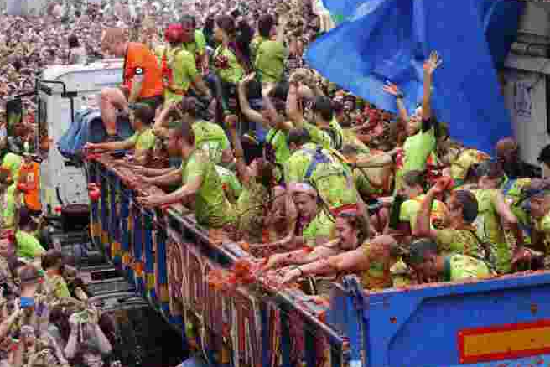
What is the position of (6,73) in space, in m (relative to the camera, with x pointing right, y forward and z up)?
(-6.75, 36.09, 2.77)

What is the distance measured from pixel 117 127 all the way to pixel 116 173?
219cm

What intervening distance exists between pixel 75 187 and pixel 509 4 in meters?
5.86

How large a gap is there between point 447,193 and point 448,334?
9.34 ft

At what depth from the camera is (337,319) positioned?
6.69 m

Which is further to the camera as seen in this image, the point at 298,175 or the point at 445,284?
the point at 298,175

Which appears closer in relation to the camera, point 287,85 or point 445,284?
point 445,284

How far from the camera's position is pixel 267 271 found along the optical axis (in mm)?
8170

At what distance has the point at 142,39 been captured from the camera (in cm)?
2111

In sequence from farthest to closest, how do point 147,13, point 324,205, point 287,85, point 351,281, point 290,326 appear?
point 147,13 > point 287,85 > point 324,205 > point 290,326 > point 351,281

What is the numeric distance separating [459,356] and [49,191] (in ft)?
40.7

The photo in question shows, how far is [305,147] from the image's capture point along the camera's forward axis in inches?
399

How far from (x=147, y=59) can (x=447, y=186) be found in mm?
6957

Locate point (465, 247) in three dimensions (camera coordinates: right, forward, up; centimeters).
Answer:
(107, 798, -36)

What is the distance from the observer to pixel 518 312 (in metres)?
6.64

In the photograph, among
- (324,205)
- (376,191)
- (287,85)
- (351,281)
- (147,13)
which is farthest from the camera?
(147,13)

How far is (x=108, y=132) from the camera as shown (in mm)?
14904

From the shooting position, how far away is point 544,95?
16.3 meters

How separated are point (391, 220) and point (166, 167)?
4.13m

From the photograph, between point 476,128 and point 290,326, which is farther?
point 476,128

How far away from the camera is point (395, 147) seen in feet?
43.6

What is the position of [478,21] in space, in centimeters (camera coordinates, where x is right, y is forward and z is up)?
(225, 1584, 179)

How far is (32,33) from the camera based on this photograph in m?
46.7
